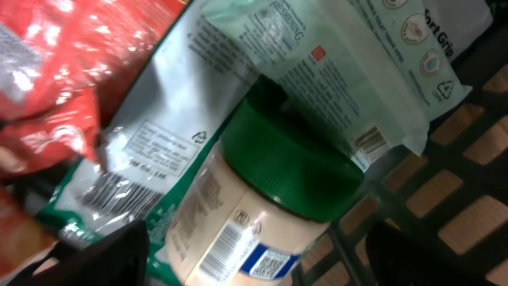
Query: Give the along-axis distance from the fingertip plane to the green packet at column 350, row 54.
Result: Looks like 4.7cm.
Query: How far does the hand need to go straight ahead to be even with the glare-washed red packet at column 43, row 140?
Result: Around 3.5cm to go.
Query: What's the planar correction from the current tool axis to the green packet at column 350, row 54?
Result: You'd go 4.2cm right and 5.8cm up.
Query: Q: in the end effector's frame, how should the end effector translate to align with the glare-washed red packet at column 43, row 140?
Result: Roughly 9.6cm left and 2.2cm up.
